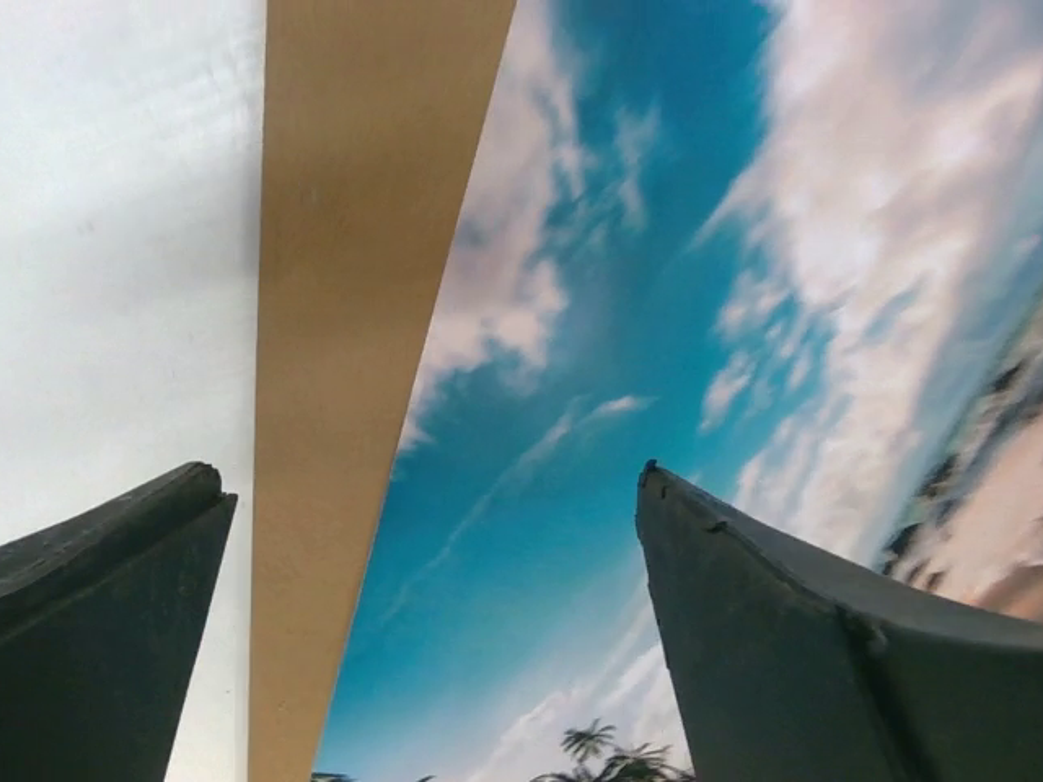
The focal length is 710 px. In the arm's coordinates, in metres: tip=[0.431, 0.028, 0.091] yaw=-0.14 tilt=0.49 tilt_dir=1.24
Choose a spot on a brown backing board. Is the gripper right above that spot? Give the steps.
Brown backing board: at (380, 69)
Going straight down, the gripper lands at: (412, 355)
Offset right in the picture ~ -0.007 m
Offset up in the picture ~ 0.081 m
Picture right, in the arm's axes = (cos(yaw), sin(yaw)) = (cos(-0.14), sin(-0.14)) = (0.990, -0.140)
Picture up, in the arm's axes = (-sin(yaw), cos(yaw)) = (0.140, 0.990)
Move = offset right * picture right + offset up * picture up = -0.007 * (0.990, -0.140) + 0.081 * (0.140, 0.990) = (0.004, 0.081) m
New position = tip + move = (0.431, 0.028) + (0.004, 0.081) = (0.435, 0.109) m
Length of the move = sqrt(0.004**2 + 0.081**2) = 0.081 m
Lined up (within 0.02 m)? 0.081 >= 0.02, so no
